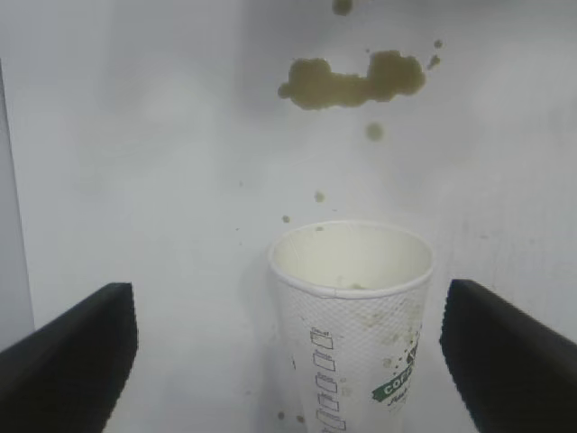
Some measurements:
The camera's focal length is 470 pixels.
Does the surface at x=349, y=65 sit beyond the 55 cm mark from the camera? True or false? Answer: false
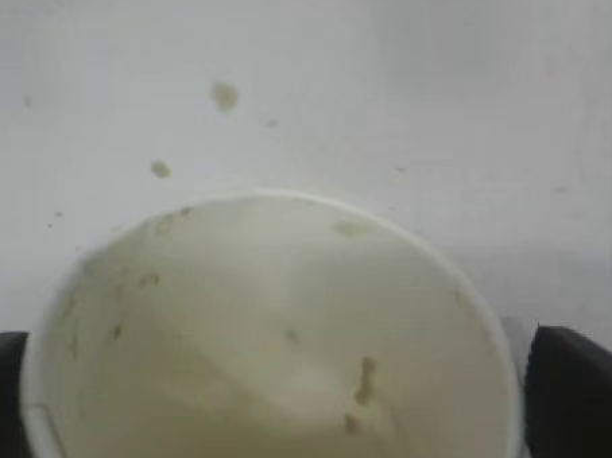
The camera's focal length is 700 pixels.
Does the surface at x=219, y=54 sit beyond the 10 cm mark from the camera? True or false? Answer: true
